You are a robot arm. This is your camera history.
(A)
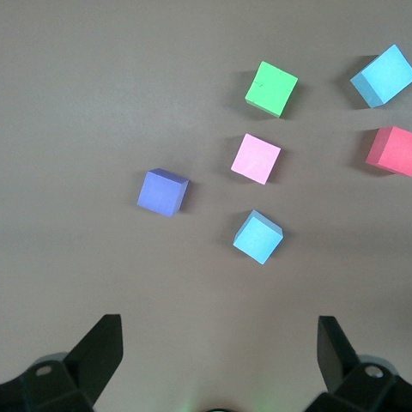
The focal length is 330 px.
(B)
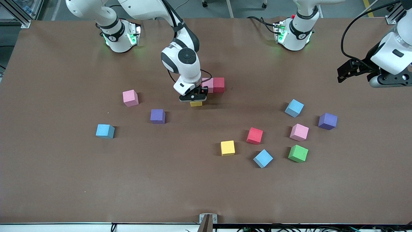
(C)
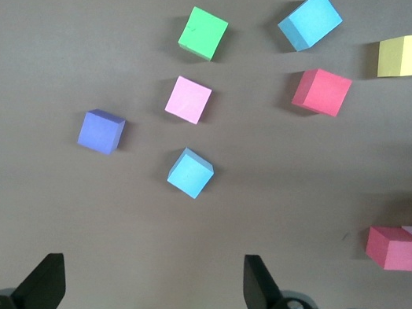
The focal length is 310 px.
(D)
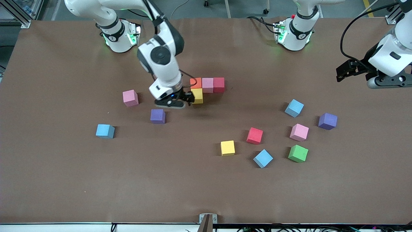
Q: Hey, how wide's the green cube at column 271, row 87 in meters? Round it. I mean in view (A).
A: Around 0.06 metres across.
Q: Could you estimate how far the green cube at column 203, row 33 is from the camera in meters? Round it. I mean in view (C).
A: About 0.48 metres.
